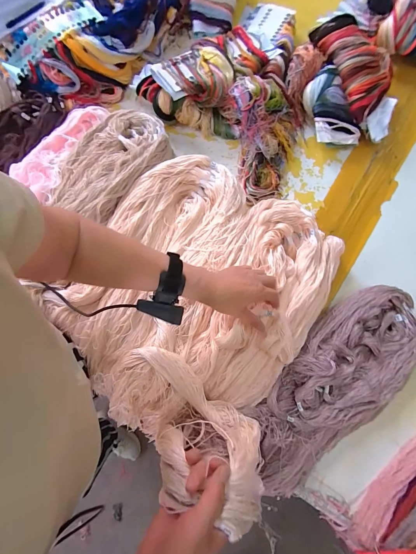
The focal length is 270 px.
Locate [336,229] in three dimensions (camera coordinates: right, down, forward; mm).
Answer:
(291, -108, 600)

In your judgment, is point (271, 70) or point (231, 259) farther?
point (271, 70)

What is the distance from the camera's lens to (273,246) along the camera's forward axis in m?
0.523

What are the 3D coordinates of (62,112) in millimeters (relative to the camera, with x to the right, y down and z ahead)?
(-339, -384, 618)

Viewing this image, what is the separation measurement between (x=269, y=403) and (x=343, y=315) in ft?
0.737

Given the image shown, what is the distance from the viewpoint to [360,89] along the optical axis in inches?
22.82

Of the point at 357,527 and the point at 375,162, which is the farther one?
the point at 375,162

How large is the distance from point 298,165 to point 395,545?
0.764 metres

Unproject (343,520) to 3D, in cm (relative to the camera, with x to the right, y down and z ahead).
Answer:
(25.6, 46.0, 50.0)

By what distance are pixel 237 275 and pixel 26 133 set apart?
1.924ft

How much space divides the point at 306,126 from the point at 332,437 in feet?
2.287

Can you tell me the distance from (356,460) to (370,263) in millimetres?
406

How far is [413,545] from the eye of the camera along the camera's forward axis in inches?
17.91

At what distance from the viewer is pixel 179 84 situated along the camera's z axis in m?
0.562

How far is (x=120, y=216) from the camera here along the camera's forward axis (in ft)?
1.741

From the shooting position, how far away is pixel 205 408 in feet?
1.443

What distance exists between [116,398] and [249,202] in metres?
0.478

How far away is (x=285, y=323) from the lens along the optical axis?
0.484 meters

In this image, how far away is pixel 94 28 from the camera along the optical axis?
590mm

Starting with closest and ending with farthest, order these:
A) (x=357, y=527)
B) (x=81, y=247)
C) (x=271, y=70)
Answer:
(x=81, y=247) < (x=357, y=527) < (x=271, y=70)

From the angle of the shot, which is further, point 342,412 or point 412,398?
point 412,398

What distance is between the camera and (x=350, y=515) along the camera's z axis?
0.501 meters

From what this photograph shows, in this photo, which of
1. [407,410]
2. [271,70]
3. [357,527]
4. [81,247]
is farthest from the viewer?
[271,70]
